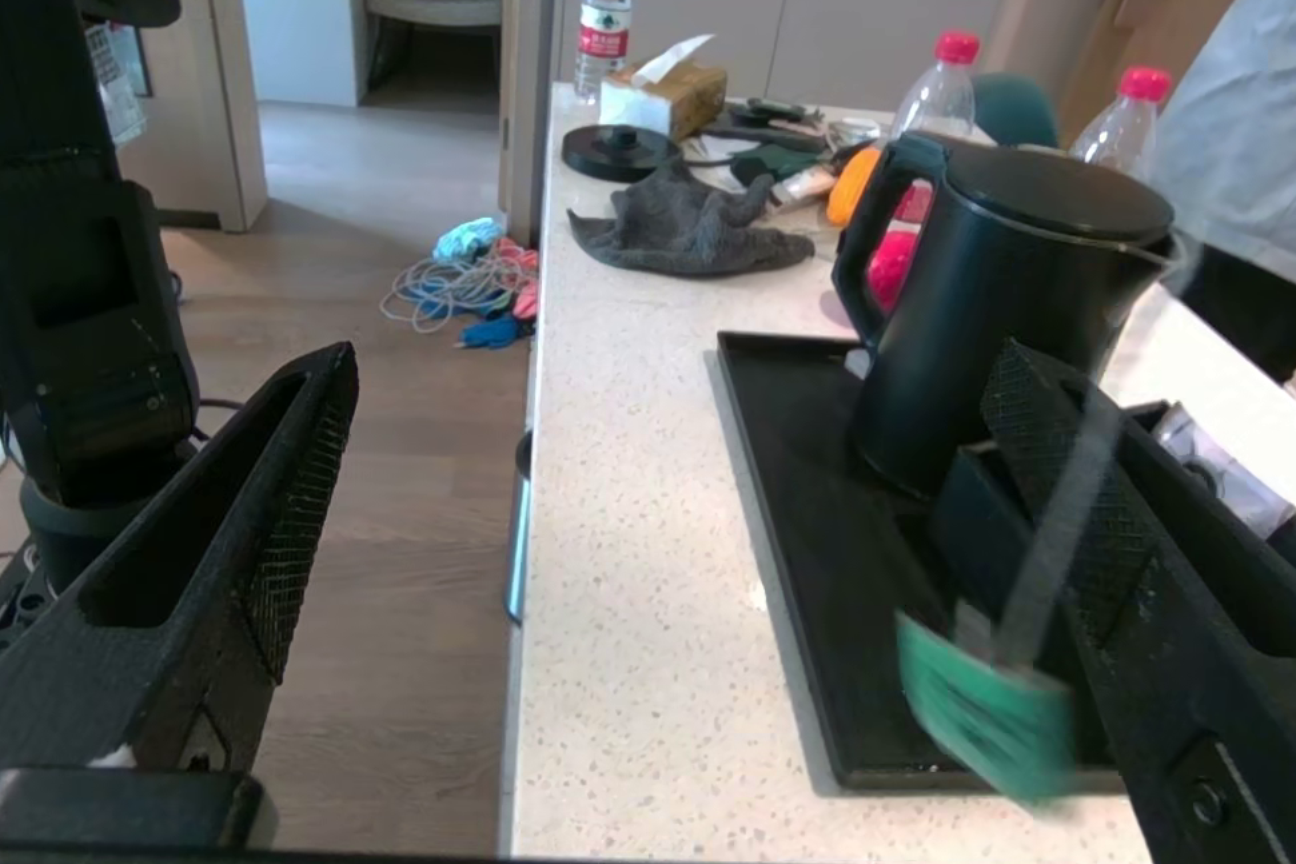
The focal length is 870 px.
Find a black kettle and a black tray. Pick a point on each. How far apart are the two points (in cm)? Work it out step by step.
Black kettle: pixel (1000, 307), depth ≈ 46.1 cm
Black tray: pixel (808, 550), depth ≈ 48.9 cm
Offset across the image ≈ 16.6 cm
Depth offset = 48.9 - 46.1 = 2.8 cm
Straight-line distance = √(offset across the image² + depth offset²) = √(16.6² + 2.8²) = 16.8 cm
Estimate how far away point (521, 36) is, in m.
2.249
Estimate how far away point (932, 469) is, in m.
0.519
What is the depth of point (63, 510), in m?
0.420
